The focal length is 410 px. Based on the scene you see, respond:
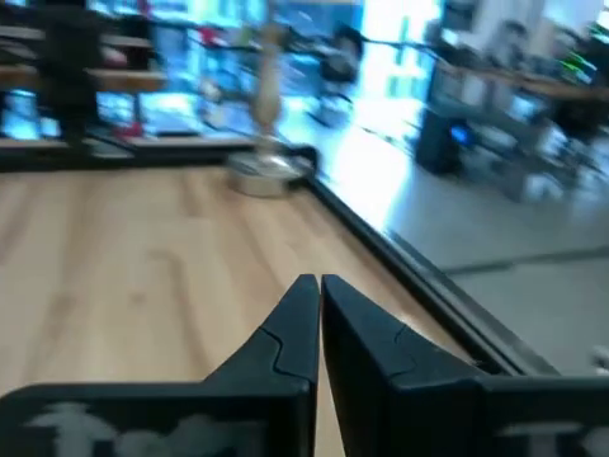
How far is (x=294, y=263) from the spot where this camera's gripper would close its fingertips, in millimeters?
374

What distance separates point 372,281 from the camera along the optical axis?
1.533 ft

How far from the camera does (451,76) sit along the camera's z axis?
3749 mm

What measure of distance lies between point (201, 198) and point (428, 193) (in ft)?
8.829

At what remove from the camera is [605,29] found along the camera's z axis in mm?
3301

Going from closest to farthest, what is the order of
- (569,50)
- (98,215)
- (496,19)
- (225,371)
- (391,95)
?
1. (225,371)
2. (98,215)
3. (569,50)
4. (496,19)
5. (391,95)

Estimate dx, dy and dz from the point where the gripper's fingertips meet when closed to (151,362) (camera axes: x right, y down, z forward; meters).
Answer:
(-0.128, 0.090, 0.216)

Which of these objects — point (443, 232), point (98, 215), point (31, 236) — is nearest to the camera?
point (31, 236)

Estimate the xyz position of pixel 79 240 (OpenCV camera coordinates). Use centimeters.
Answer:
(-26.5, 1.4, 47.3)

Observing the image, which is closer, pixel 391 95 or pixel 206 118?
pixel 206 118

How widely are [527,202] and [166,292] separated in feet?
10.671

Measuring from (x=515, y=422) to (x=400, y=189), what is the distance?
3158 millimetres

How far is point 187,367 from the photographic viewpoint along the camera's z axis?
326mm

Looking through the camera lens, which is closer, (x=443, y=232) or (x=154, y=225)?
(x=154, y=225)

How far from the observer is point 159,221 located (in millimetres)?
536

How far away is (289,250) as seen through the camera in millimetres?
509

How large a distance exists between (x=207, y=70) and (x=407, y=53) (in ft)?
7.693

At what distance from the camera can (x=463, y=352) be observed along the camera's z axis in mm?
379

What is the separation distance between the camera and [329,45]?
4789 millimetres

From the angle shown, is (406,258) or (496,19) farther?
(496,19)

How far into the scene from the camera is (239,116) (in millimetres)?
3857

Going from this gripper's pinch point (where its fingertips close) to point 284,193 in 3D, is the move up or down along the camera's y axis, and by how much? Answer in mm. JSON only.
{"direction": "up", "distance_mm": 73}

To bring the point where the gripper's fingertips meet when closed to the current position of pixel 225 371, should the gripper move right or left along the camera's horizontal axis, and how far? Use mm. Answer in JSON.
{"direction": "left", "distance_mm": 18}

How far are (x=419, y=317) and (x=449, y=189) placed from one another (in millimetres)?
2984

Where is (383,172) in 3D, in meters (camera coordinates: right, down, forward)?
(0.649, -0.466, 3.424)

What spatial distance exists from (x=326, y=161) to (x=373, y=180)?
1.637 ft

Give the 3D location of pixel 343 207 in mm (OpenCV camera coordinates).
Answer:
(56, -31, 605)
